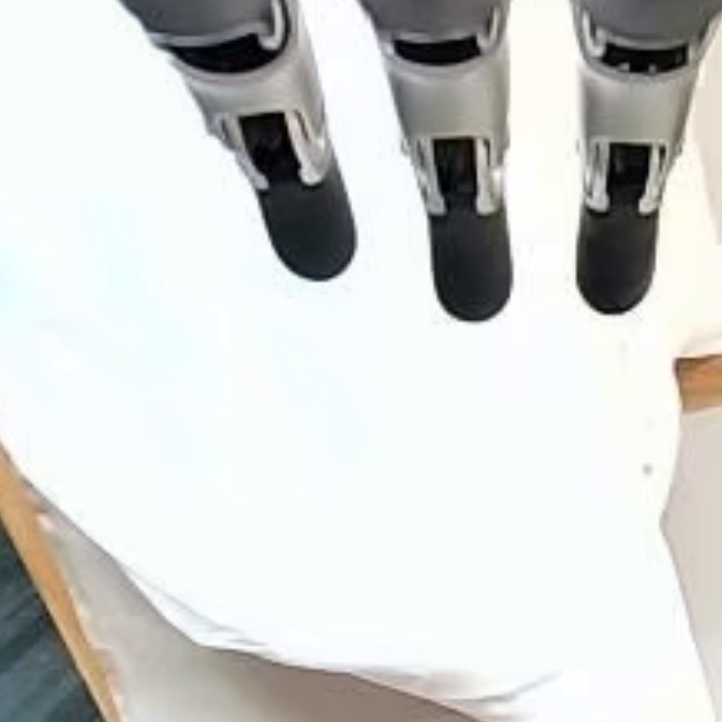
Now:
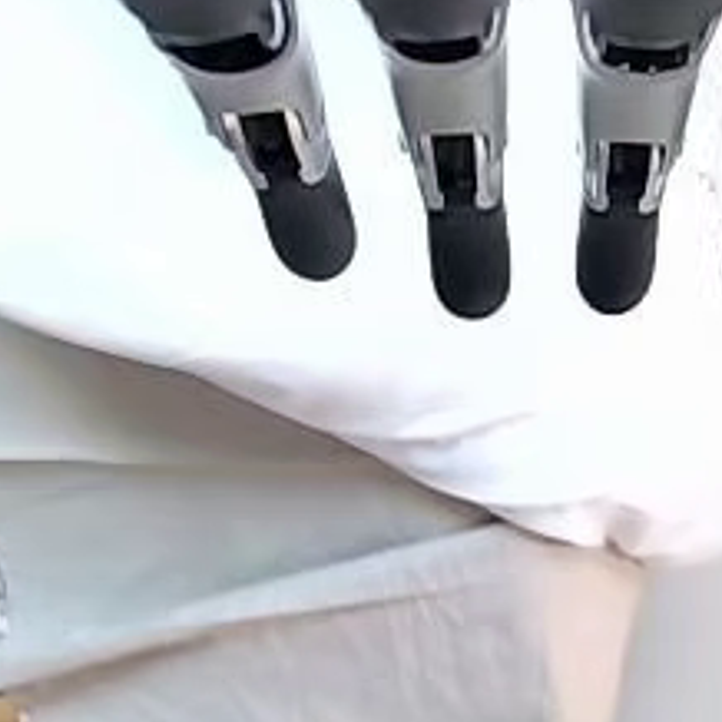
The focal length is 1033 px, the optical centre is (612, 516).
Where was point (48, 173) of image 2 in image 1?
[286, 569]
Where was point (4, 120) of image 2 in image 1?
[262, 544]
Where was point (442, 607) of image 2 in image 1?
out of view
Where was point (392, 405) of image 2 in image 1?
[475, 675]
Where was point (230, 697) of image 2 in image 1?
out of view
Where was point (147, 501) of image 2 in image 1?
out of view
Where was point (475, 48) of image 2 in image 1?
on the gripper
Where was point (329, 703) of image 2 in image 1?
out of view
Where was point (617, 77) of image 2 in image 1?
on the gripper
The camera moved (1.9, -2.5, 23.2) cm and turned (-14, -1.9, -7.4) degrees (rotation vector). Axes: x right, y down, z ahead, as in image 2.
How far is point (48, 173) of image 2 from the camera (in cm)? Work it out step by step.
Match in image 1: (286, 569)
Lens distortion: small
Corrected for the turn = (286, 569) rotated by (14, 1.9, 7.4) degrees = (329, 274)
Parallax in x = 329 - 48 = 281 px
Pixels from centre = 329 - 612 = -283 px
Depth = (focal length * move right - pixels from centre * move ahead) / parallax = (1033 * 1.9 - (-283) * 23.2) / 281 = (1962.7 - (-6565.6)) / 281 = 8528.3 / 281 = 30.3 cm
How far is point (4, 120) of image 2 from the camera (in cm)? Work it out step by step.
Match in image 1: (262, 544)
Lens distortion: small
Corrected for the turn = (262, 544) rotated by (14, 1.9, 7.4) degrees = (306, 245)
Parallax in x = 306 - 4 = 302 px
Pixels from centre = 306 - 612 = -306 px
Depth = (focal length * move right - pixels from centre * move ahead) / parallax = (1033 * 1.9 - (-306) * 23.2) / 302 = (1962.7 - (-7099.2)) / 302 = 9061.9 / 302 = 30.0 cm
